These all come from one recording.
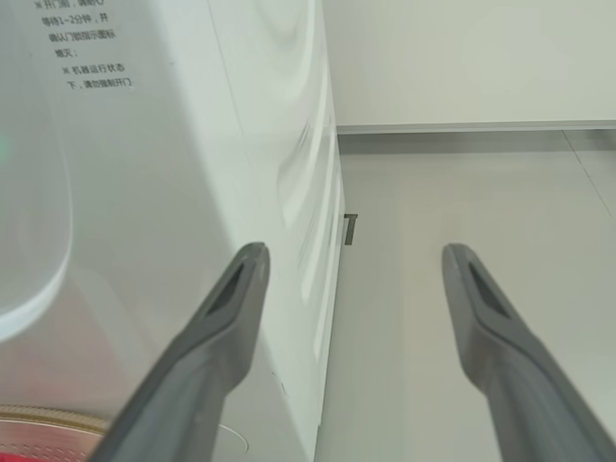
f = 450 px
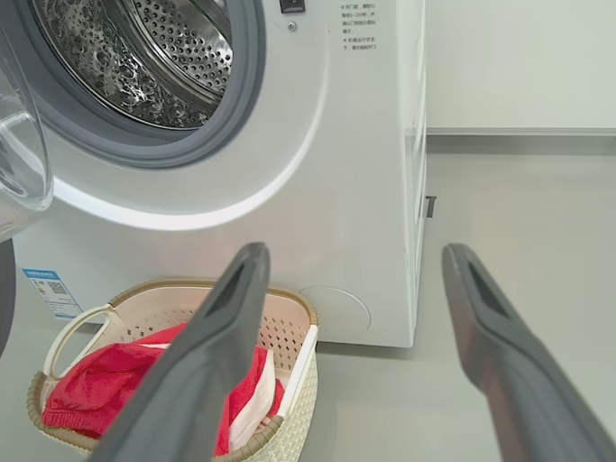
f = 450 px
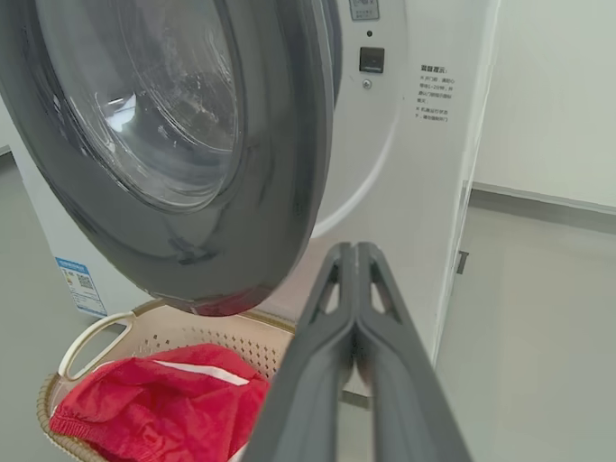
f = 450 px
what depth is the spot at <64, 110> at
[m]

0.504

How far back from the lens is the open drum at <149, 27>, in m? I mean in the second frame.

0.770

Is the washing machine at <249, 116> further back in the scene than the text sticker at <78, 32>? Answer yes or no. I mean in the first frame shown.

Yes.

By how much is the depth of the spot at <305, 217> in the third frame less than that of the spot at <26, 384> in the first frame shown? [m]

0.072

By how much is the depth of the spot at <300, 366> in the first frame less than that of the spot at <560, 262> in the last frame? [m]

0.471

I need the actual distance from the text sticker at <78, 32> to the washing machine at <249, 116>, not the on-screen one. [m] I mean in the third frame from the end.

0.106

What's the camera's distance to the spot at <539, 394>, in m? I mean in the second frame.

0.064

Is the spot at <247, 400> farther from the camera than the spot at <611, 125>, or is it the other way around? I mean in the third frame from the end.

spot at <611, 125>

